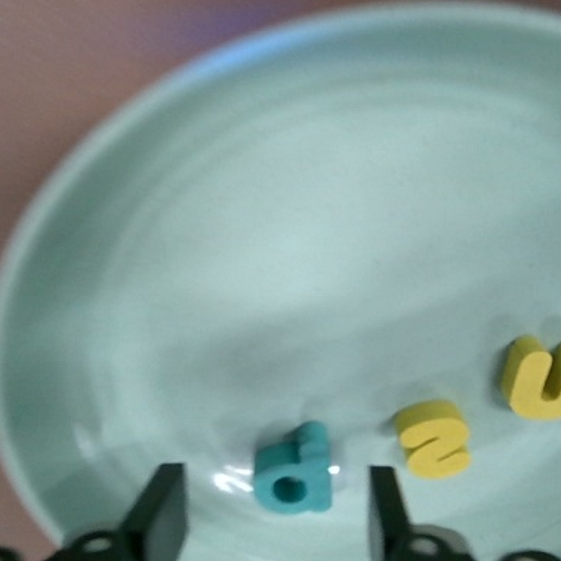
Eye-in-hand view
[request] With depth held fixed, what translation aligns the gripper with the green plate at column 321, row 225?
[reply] 0.012 m to the right and 0.077 m up
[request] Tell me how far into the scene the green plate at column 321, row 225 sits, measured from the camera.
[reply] 0.138 m
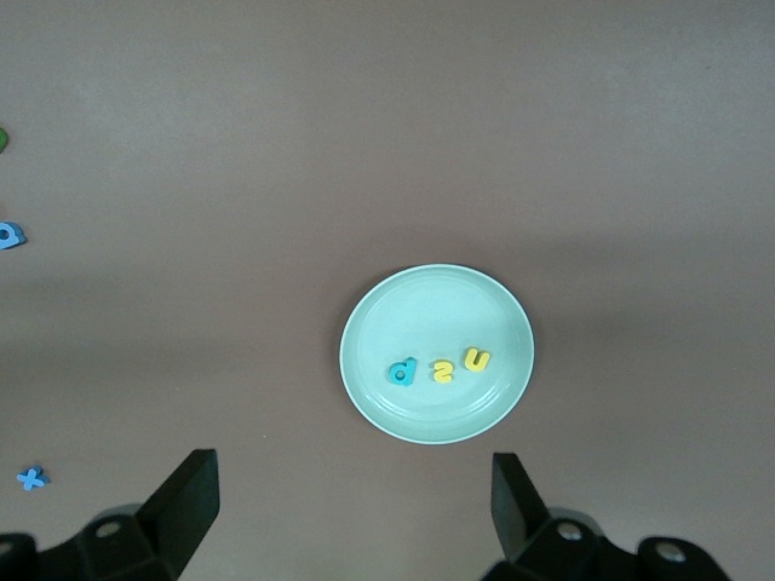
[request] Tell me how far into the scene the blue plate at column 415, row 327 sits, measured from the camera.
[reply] 0.489 m
